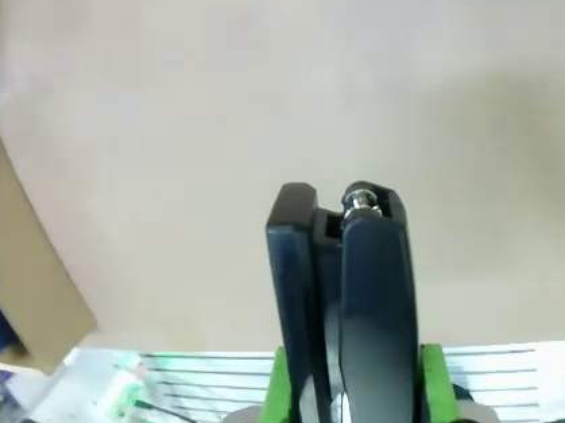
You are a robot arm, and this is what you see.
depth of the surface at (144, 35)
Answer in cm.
~30.0 centimeters.
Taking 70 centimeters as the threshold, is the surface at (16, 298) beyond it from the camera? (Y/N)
N.
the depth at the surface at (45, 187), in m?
~0.413 meters.
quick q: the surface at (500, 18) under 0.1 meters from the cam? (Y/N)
N.
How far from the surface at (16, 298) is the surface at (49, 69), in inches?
~8.2 inches.
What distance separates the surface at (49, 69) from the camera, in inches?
~13.6 inches.
